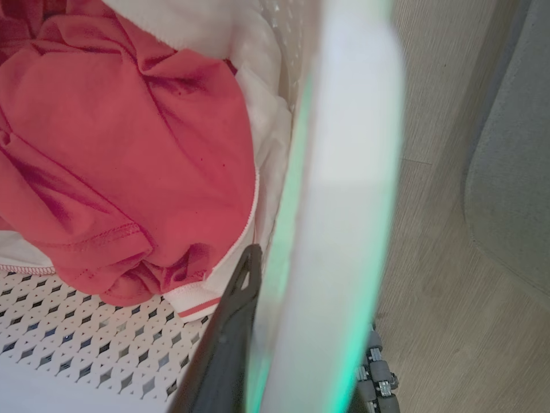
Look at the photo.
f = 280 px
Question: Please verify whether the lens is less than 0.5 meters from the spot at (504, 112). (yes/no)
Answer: Yes

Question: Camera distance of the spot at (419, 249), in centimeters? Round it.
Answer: 42 centimeters

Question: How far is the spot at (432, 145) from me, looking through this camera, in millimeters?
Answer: 379 millimeters

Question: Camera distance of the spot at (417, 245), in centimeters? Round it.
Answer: 42 centimeters

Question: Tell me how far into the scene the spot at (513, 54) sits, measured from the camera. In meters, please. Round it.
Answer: 0.25 meters

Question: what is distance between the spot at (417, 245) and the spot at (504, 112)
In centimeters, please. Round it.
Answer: 22 centimeters

